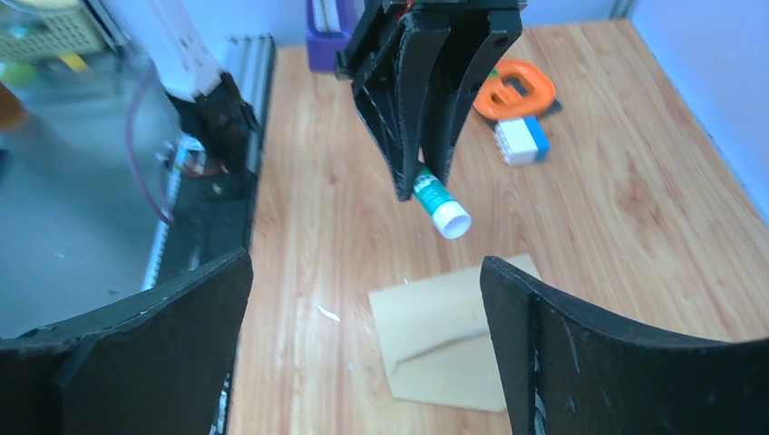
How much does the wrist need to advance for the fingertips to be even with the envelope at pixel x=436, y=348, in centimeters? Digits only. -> 9.2
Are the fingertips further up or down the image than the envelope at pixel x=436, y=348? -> Up
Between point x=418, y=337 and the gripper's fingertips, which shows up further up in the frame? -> The gripper's fingertips
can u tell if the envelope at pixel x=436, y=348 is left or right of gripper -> right
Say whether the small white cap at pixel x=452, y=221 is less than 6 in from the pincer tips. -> Yep
